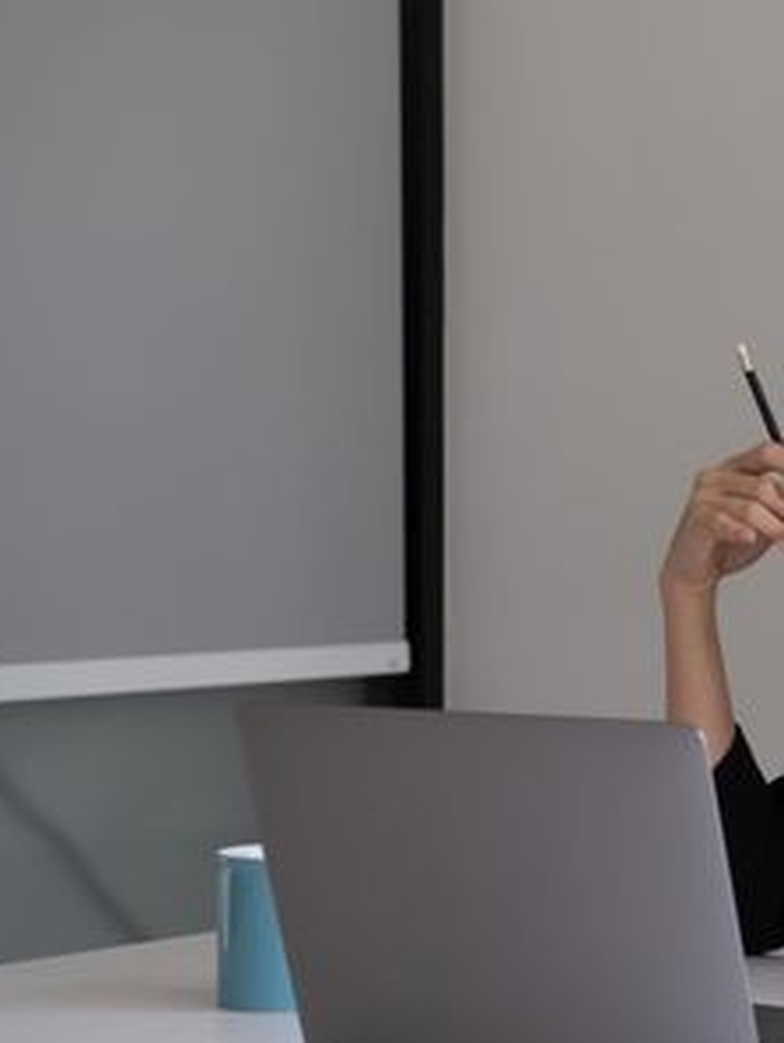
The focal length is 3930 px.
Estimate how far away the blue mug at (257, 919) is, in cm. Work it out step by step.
Opposite edges: (255, 843), (255, 1012)
Actual span ≈ 10.8 cm
Span in the image = 1012 − 843 = 169 px
Distance = focal length × actual span / span in the image = 3930 × 10.8 / 169 = 251.1 cm
